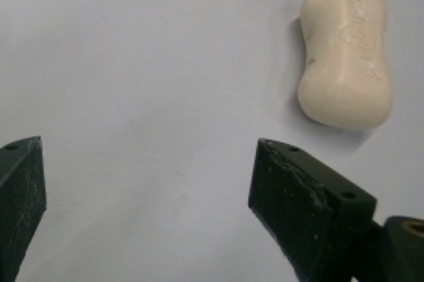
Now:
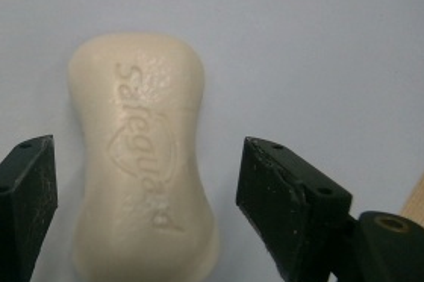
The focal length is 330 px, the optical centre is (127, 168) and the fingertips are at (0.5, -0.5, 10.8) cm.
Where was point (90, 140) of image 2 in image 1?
[321, 33]
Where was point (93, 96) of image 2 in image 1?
[329, 9]
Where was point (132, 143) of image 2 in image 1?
[354, 33]
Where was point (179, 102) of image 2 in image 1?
[379, 20]
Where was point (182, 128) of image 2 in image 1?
[380, 33]
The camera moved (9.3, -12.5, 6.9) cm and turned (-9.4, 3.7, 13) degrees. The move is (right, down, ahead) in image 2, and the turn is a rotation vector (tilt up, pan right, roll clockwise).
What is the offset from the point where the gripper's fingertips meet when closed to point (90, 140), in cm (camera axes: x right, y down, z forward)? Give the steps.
In image 1: (321, 33)
Lens distortion: small
Without the rotation = (321, 33) rotated by (9.4, -3.7, -13) degrees = (267, -71)
Parallax in y = -71 - 140 = -211 px
Pixels from centre = -71 - 168 = -239 px
Depth = (focal length * move down - pixels from centre * move ahead) / parallax = (330 * (-12.5) - (-239) * 6.9) / (-211) = (-4125 - (-1649.1)) / (-211) = -2475.9 / (-211) = 11.7 cm
Right of the camera = (x - centre x) * depth / focal length = (90 - 127) * 11.7 / 330 = -1.3 cm
Down from the camera = (y - centre y) * depth / focal length = (140 - 168) * 11.7 / 330 = -1.0 cm
From the fingertips = (right, down, depth) - fingertips = (-1.3, -1.0, 11.7) - (0.5, -0.5, 10.8) = (-1.8, -0.5, 0.9) cm
Between the fingers? maybe
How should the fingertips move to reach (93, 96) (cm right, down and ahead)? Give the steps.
In image 1: (329, 9)
Lens distortion: small
Without the rotation = (329, 9) rotated by (9.4, -3.7, -13) degrees = (272, -101)
Parallax in y = -101 - 96 = -197 px
Pixels from centre = -101 - 168 = -269 px
Depth = (focal length * move down - pixels from centre * move ahead) / parallax = (330 * (-12.5) - (-269) * 6.9) / (-197) = (-4125 - (-1856.1)) / (-197) = -2268.9 / (-197) = 11.5 cm
Right of the camera = (x - centre x) * depth / focal length = (93 - 127) * 11.5 / 330 = -1.2 cm
Down from the camera = (y - centre y) * depth / focal length = (96 - 168) * 11.5 / 330 = -2.5 cm
From the fingertips = (right, down, depth) - fingertips = (-1.2, -2.5, 11.5) - (0.5, -0.5, 10.8) = (-1.7, -2.0, 0.7) cm
Between the fingers? maybe
